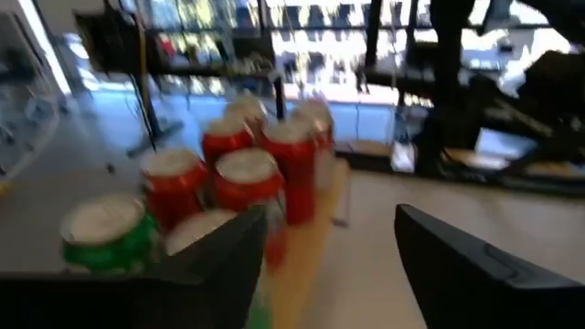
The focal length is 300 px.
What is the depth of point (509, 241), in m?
0.544
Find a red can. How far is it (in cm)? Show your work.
Pixel: (175, 175)
Endpoints: (147, 200), (206, 167)
Apparent size = √((206 - 147)² + (200 - 167)²) = 68 px
True size ≈ 6.3 cm
Depth = focal length × true size / apparent size = 300 × 6.3 / 68 = 27.8 cm
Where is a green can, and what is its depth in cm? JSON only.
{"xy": [108, 228], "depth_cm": 21.8}
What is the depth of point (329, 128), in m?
0.386
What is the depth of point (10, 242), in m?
1.734
